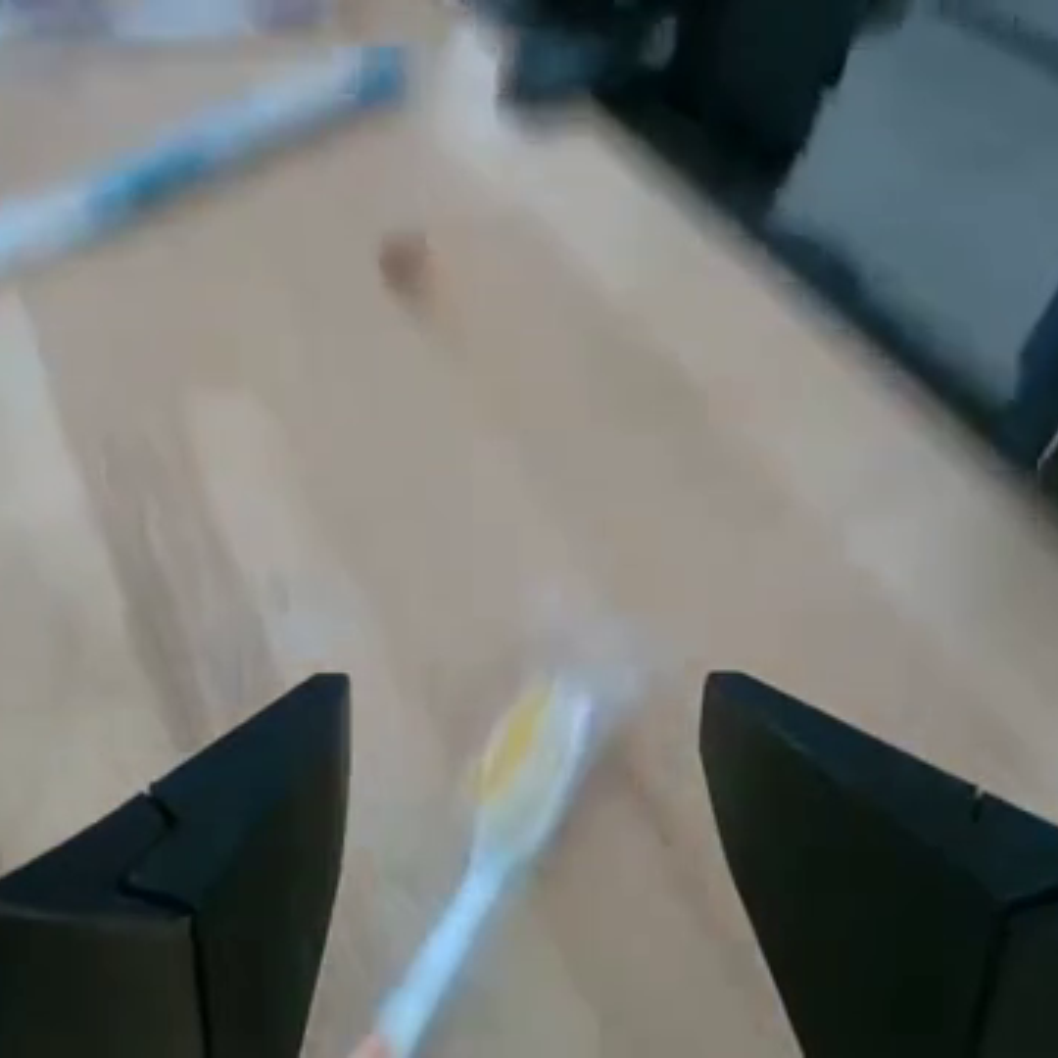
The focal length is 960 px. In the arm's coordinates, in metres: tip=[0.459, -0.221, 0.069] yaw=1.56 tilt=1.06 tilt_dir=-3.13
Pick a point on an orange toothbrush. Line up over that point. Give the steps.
Orange toothbrush: at (480, 839)
Where the gripper would land: (516, 915)
Error right in the picture ≈ -0.006 m
Error up in the picture ≈ 0.014 m
Picture right, in the arm's axes = (cos(yaw), sin(yaw)) = (cos(1.56), sin(1.56)) = (0.011, 1.000)
Picture up, in the arm's axes = (-sin(yaw), cos(yaw)) = (-1.000, 0.011)
Move = error right × picture right + error up × picture up = -0.006 × (0.011, 1.000) + 0.014 × (-1.000, 0.011) = (-0.014, -0.006) m
Goal = tip + move = (0.459, -0.221) + (-0.014, -0.006) = (0.445, -0.227) m
Distance to move = √((-0.014)² + (-0.006)²) = 0.015 m
Lined up already (within 0.02 m)? 0.015 < 0.02, so yes
